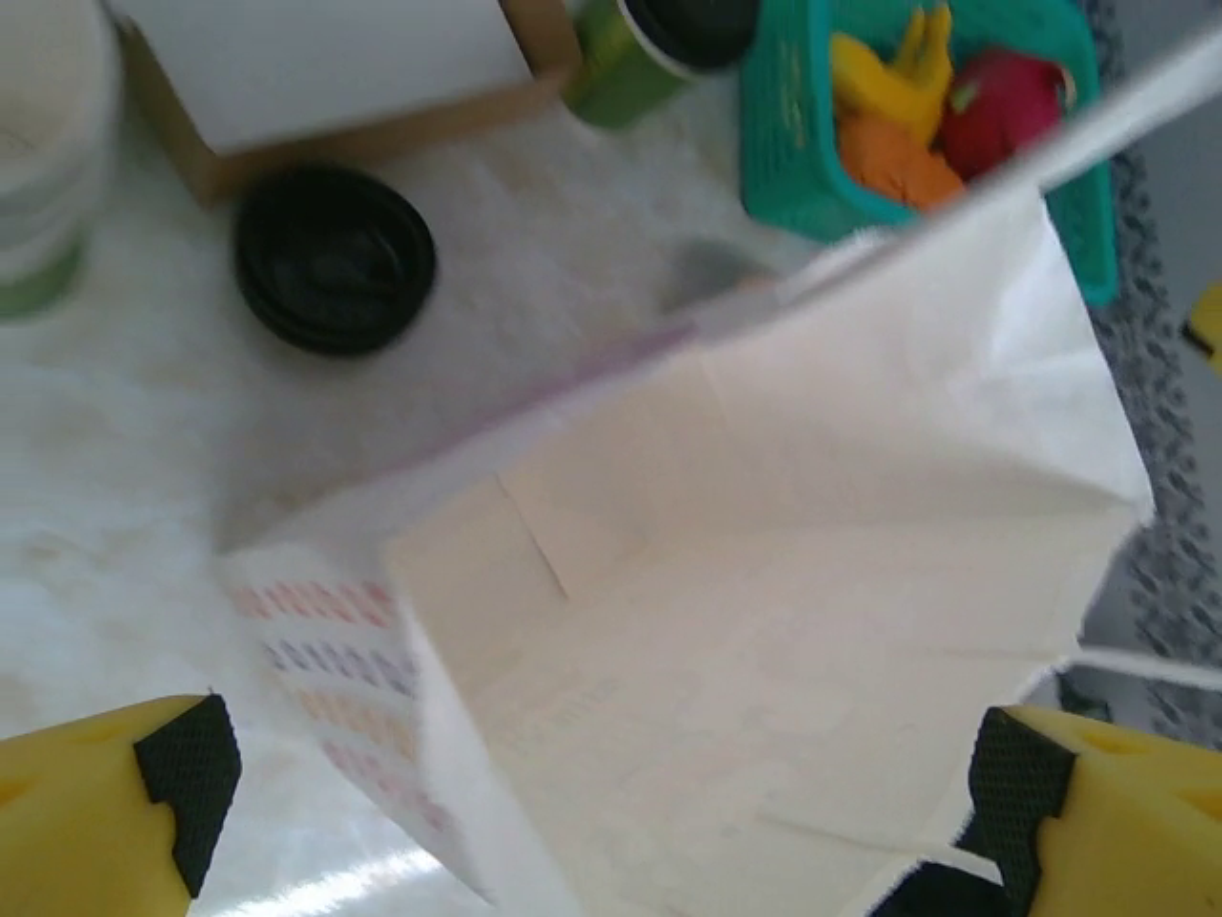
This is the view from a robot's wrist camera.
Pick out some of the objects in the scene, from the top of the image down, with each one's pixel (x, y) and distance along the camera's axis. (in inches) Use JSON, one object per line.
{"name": "cardboard box", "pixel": [543, 29], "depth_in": 16.4}
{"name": "green cup", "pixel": [638, 54], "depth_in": 15.1}
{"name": "white paper cup", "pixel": [60, 67], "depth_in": 7.5}
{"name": "yellow banana", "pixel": [909, 92], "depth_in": 21.5}
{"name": "teal plastic basket", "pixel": [795, 180], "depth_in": 18.8}
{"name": "black plastic lid", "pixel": [333, 260], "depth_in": 14.1}

